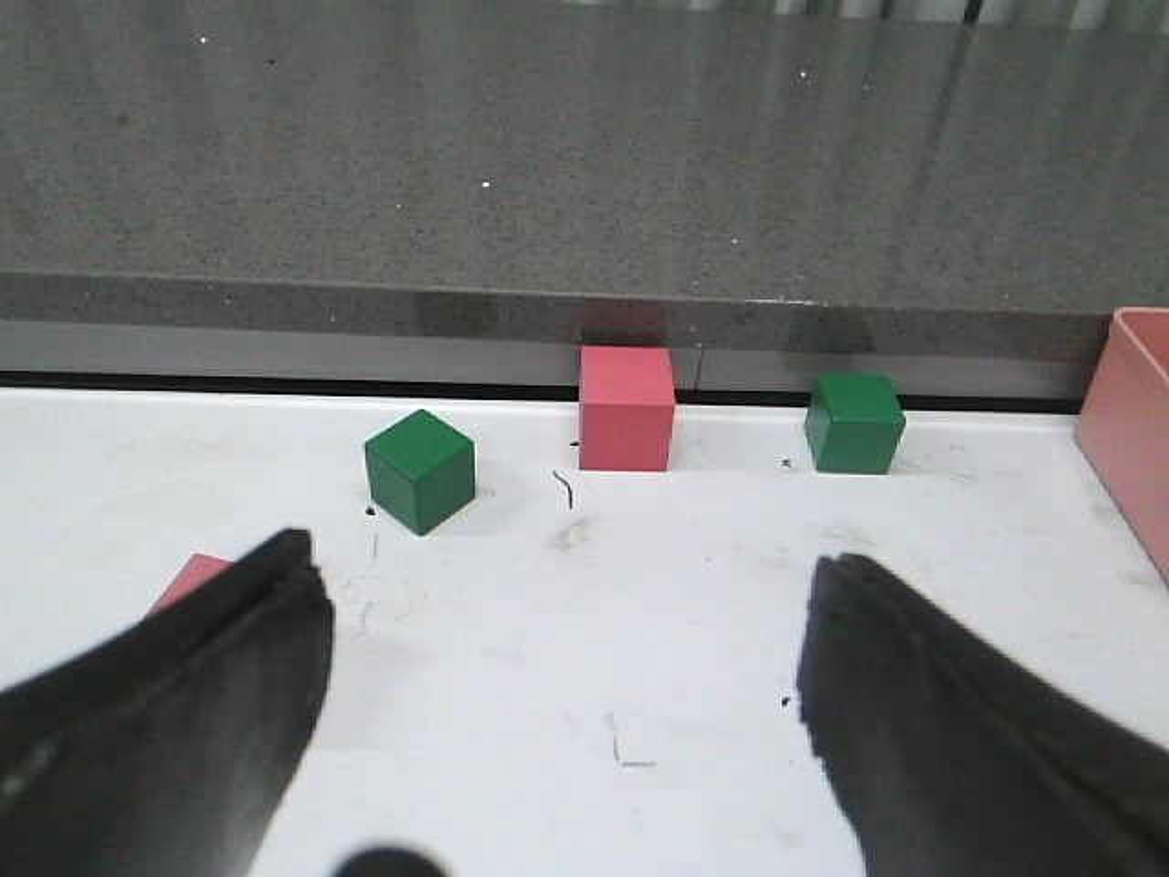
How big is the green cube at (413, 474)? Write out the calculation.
Real size ≈ 7.1 cm
Opposite edges: (377, 501), (465, 437)
Size in pixels = √((465 − 377)² + (501 − 437)²) = 109 px
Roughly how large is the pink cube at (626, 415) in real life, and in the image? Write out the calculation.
Real size ≈ 8.2 cm
Opposite edges: (626, 470), (628, 348)
Size in pixels = √((628 − 626)² + (470 − 348)²) = 122 px
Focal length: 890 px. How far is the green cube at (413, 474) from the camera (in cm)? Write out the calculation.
Depth = focal length × real size ÷ size in pixels = 890 × 7.1 ÷ 109 = 58.0 cm
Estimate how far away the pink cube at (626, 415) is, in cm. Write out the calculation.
Depth = focal length × real size ÷ size in pixels = 890 × 8.2 ÷ 122 = 59.8 cm
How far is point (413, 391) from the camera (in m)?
0.653
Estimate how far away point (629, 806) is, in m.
0.428
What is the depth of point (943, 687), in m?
0.084
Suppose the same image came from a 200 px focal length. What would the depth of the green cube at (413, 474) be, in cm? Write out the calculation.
Depth = focal length × real size ÷ size in pixels = 200 × 7.1 ÷ 109 = 13.0 cm
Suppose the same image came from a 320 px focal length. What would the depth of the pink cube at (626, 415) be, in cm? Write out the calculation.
Depth = focal length × real size ÷ size in pixels = 320 × 8.2 ÷ 122 = 21.5 cm
